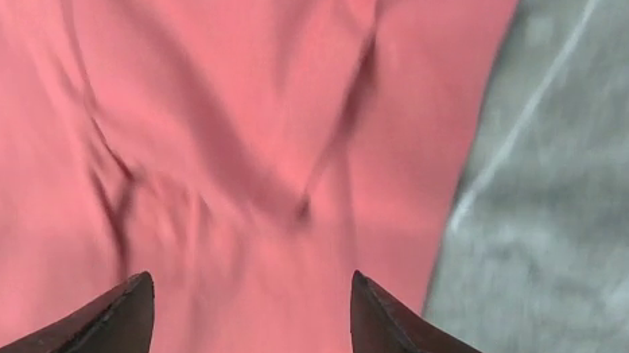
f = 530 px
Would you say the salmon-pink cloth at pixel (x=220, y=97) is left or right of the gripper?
Going by the photo, left.
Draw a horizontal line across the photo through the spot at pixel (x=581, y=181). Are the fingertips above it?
No.
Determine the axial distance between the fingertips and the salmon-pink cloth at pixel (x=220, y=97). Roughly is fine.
0.11 m ahead.
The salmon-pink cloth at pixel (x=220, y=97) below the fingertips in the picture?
No.
